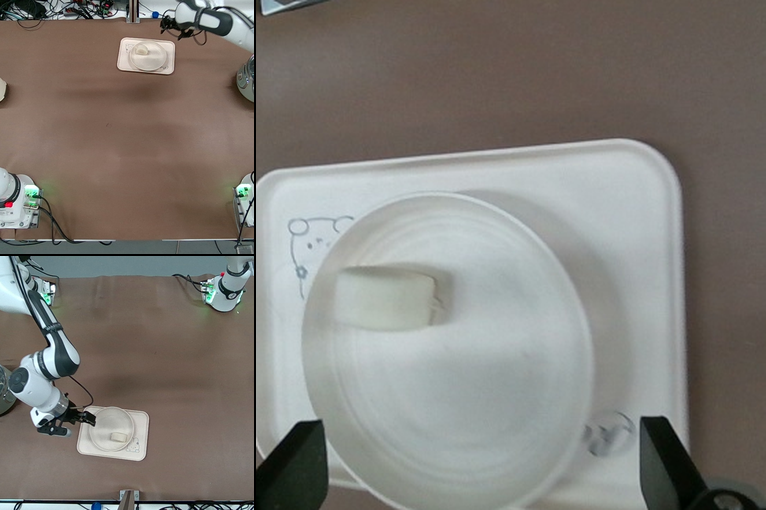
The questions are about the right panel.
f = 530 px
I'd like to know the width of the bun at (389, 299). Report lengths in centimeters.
3.8 cm
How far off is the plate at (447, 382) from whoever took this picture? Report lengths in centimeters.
34.2 cm
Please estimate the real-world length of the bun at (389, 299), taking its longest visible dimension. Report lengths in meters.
0.063 m
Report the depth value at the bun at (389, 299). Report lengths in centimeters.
32.3 cm
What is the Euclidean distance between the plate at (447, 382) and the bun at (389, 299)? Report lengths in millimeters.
67 mm
